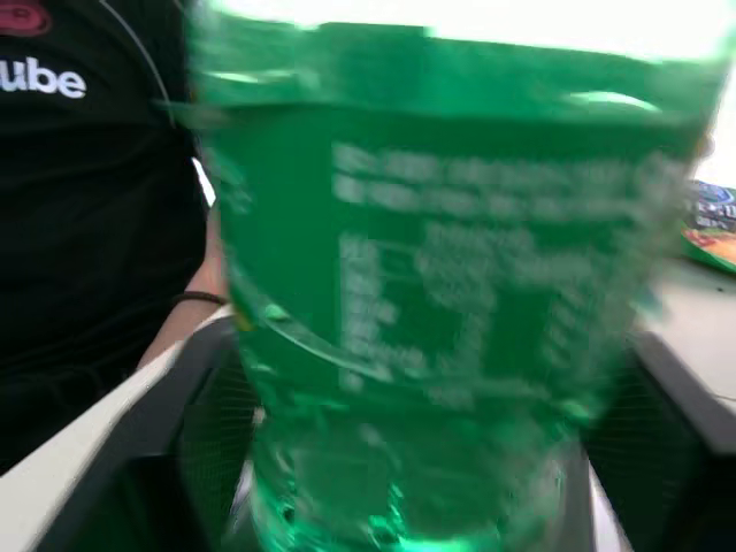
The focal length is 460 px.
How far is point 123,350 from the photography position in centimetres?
50.5

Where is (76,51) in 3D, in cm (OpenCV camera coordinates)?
(-29.7, -23.3, 45.8)

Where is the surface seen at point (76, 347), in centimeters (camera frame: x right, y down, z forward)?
(-30.4, 7.3, 47.0)

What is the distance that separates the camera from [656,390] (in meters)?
0.066

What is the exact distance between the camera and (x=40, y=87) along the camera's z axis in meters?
0.438

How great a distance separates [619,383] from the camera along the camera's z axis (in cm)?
7.3

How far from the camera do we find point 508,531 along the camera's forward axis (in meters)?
0.076

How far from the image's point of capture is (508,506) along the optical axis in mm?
73

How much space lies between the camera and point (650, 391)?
0.067 metres

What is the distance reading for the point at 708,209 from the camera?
15.98 inches

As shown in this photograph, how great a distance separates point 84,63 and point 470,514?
0.561 meters

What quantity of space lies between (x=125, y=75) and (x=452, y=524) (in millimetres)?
564

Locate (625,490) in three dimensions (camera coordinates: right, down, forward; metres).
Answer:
(0.042, 0.035, 0.073)

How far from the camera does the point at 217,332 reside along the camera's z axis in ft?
0.244
